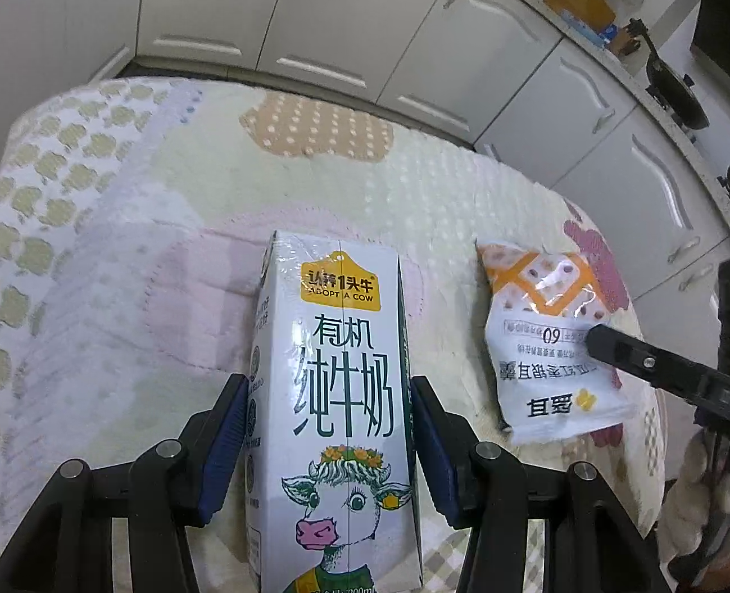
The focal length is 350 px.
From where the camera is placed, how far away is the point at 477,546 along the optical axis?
0.174 ft

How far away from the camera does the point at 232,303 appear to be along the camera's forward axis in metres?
0.134

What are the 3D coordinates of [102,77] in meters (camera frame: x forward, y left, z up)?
(0.633, 0.736, 0.651)

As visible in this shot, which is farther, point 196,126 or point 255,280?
point 196,126

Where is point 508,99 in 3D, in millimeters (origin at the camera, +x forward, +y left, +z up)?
(1131, -590, 773)

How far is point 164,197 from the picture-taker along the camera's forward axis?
0.458 feet

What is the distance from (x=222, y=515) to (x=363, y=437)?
62 millimetres

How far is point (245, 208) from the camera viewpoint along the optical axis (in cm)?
15.7

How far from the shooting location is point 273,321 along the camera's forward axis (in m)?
0.099

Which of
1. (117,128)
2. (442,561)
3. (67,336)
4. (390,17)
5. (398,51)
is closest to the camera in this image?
(67,336)

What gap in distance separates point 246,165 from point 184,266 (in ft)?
0.230

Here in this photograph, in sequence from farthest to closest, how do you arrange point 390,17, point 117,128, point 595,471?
point 390,17 > point 117,128 > point 595,471

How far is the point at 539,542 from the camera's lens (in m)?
0.140

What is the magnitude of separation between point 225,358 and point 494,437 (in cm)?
13.4

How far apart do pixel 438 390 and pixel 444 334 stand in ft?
0.099

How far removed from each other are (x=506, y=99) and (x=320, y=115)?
127.8cm

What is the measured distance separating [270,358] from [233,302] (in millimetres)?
51

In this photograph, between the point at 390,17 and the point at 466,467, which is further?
the point at 390,17

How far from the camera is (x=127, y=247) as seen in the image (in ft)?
0.399

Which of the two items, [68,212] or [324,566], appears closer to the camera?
[324,566]

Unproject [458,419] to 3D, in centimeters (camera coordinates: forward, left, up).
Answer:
(9.6, -2.8, -3.6)

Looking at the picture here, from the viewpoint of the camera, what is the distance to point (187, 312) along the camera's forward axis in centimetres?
12.3

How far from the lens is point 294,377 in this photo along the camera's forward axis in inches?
3.67
